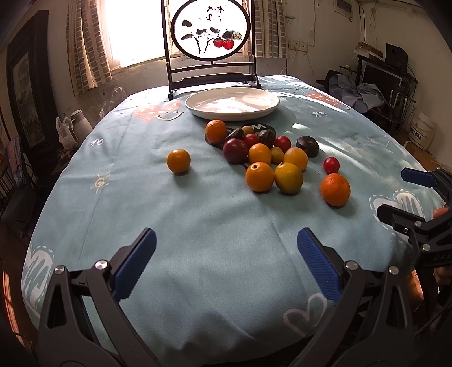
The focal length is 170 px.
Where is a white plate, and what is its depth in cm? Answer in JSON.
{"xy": [231, 103], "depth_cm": 47.4}
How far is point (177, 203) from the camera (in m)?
0.219
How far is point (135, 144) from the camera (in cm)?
33.4
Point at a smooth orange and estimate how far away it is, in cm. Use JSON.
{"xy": [335, 187], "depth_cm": 18.7}
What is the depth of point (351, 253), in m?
0.139
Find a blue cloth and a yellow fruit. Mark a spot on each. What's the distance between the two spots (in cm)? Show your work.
Blue cloth: at (226, 287), depth: about 13.3 cm
Yellow fruit: at (288, 175), depth: about 20.7 cm
Difference in the image plane: about 12.7 cm
Depth difference = 20.7 - 13.3 = 7.4 cm
Distance = sqrt(difference in the image plane^2 + depth difference^2) = sqrt(12.7^2 + 7.4^2) = 14.7 cm
